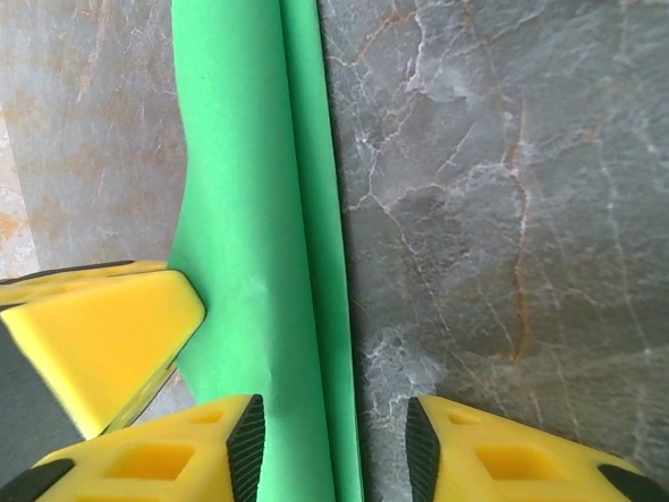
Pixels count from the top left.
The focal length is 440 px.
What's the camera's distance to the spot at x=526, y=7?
64 millimeters
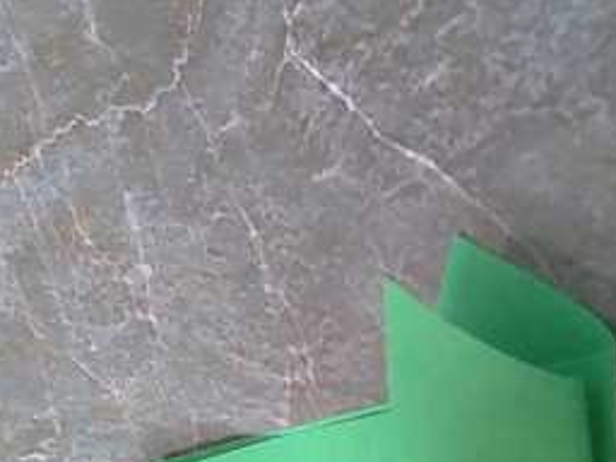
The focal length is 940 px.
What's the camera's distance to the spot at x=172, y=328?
110 millimeters
